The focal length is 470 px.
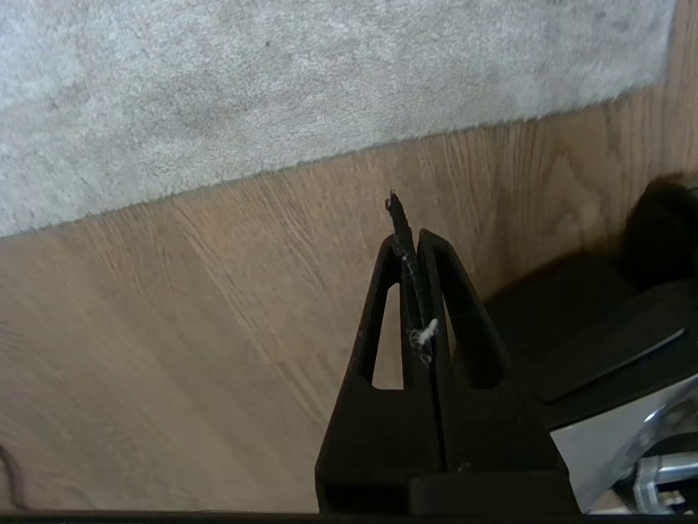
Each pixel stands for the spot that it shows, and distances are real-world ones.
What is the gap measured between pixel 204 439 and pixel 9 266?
389 mm

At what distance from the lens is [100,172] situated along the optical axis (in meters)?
0.454

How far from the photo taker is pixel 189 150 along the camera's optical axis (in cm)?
44.2

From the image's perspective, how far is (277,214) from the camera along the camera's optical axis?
1.638ft

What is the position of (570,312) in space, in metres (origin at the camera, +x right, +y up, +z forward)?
(0.240, -0.055, 0.499)

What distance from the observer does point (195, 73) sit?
1.311ft

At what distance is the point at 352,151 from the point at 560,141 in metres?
0.207

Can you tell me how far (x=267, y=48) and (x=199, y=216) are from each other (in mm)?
190

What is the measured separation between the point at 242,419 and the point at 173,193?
0.401m

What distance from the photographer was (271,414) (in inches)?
28.54

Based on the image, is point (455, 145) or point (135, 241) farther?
point (135, 241)

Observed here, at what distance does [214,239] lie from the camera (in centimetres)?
51.7

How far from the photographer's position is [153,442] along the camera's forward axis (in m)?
0.757

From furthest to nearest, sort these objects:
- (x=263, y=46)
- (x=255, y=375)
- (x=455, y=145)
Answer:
(x=255, y=375) > (x=455, y=145) > (x=263, y=46)

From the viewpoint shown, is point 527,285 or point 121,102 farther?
point 527,285

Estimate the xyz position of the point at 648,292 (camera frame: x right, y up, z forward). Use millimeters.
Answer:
(238, -24, 360)

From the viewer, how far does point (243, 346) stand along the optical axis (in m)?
0.628

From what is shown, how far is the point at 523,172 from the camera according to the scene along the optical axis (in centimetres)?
48.1

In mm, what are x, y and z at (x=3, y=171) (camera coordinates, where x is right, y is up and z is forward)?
(-316, 83, 451)

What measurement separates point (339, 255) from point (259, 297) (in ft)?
0.374

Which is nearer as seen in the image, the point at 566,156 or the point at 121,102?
the point at 121,102

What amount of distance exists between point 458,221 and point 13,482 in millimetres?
856

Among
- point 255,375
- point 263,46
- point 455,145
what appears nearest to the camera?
point 263,46
